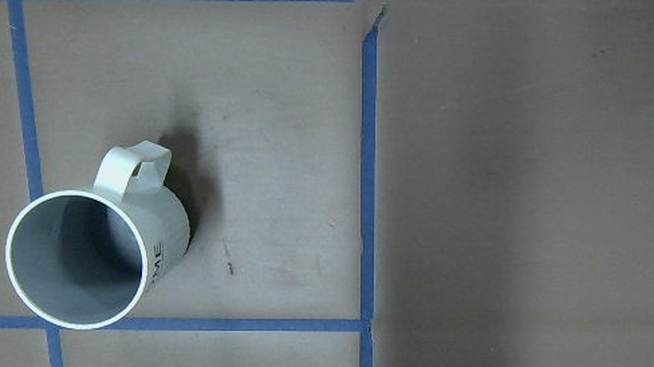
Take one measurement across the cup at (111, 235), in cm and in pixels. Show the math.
Physical size ≈ 11.4 cm
Endpoints: (21, 296), (173, 195)
Size in pixels = √((173 − 21)² + (296 − 195)²) = 182 px
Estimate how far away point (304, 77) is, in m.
0.433
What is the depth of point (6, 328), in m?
0.478
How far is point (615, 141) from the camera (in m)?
0.446
